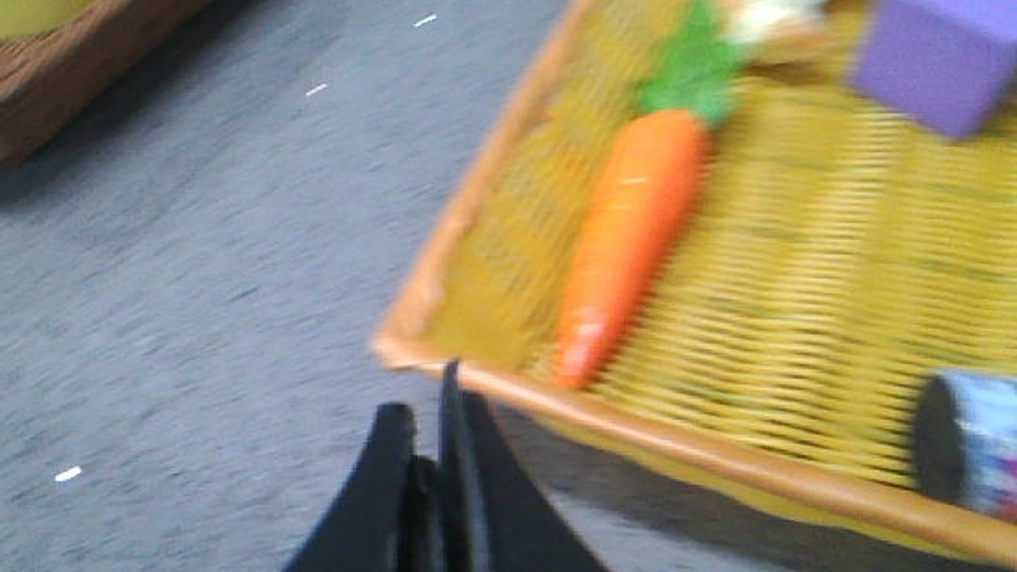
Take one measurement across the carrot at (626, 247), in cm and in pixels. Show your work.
Actual size ≈ 3.2 cm
Endpoints: (584, 230), (659, 262)
Apparent size = √((659 - 584)² + (262 - 230)²) = 82 px
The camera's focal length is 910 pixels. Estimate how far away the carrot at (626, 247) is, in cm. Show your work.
Distance = focal length × actual size / apparent size = 910 × 3.2 / 82 = 35.5 cm
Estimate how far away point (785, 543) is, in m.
0.30
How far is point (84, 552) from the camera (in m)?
0.32
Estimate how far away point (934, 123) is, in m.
0.42
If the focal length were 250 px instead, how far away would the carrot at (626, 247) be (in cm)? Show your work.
Distance = focal length × actual size / apparent size = 250 × 3.2 / 82 = 9.8 cm
